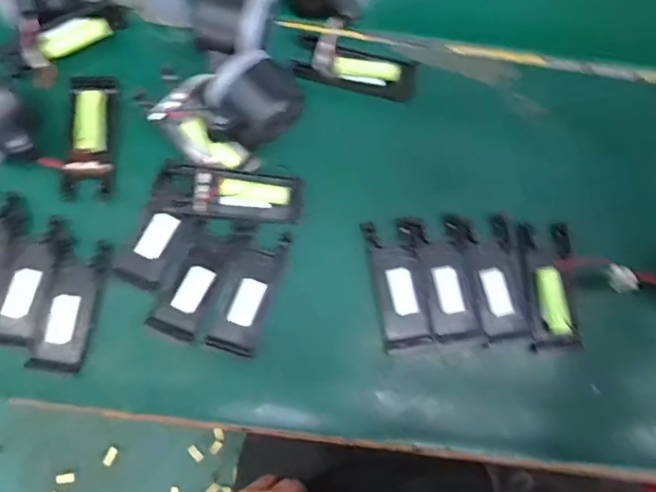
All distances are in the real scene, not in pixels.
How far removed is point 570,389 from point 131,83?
1.430 feet

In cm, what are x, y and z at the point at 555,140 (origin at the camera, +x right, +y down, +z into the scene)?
(19.3, -9.0, 46.7)

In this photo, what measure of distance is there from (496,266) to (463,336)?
0.064m

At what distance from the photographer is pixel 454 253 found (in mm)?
449

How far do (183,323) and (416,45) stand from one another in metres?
0.318

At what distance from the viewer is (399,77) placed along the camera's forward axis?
47.0 centimetres

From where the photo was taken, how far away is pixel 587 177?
47.3 cm

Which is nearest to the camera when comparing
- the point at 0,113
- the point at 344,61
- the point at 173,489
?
the point at 0,113

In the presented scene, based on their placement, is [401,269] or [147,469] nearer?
[401,269]

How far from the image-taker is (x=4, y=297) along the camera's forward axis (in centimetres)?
42.3

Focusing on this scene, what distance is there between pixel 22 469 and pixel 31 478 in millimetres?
24

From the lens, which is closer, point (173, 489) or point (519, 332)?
point (519, 332)

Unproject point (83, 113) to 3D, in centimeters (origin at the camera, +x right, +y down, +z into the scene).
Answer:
(-19.9, -10.7, 44.8)

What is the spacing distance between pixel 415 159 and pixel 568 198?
5.27 inches

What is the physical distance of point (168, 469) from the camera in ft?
3.595

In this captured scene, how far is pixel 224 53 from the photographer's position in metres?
0.437

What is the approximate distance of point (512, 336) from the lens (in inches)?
17.12

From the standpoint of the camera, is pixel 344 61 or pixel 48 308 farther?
pixel 344 61

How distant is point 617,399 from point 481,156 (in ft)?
0.727

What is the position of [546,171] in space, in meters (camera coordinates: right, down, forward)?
(0.185, -0.063, 0.466)

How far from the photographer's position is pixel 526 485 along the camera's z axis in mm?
443

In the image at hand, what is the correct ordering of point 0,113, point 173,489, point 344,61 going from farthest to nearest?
point 173,489, point 344,61, point 0,113

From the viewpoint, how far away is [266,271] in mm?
436
